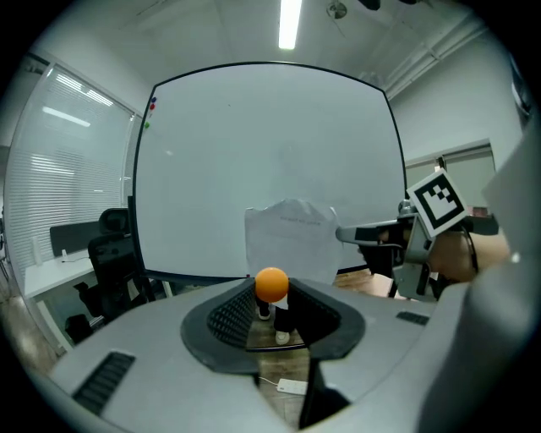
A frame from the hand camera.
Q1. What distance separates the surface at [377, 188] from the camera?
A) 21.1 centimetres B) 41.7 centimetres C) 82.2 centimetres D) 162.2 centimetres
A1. B

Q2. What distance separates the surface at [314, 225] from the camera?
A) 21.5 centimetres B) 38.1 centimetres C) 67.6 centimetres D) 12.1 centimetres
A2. A

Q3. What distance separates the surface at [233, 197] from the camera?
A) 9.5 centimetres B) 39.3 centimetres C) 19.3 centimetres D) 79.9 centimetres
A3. B

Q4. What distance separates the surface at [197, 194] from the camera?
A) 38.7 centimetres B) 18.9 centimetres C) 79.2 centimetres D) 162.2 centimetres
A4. A

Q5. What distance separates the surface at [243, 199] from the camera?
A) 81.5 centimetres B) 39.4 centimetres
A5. B

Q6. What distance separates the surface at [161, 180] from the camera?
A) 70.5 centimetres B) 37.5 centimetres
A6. B

